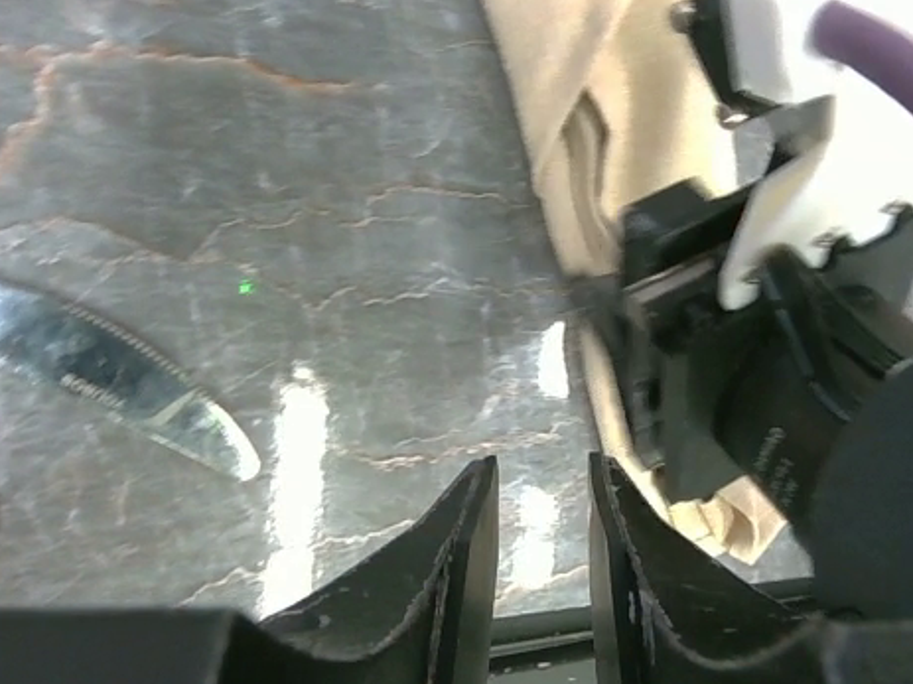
Measure how far the thin shiny metal knife seen at column 10, row 328 is from the gripper's fingertips. Answer in m.

0.15

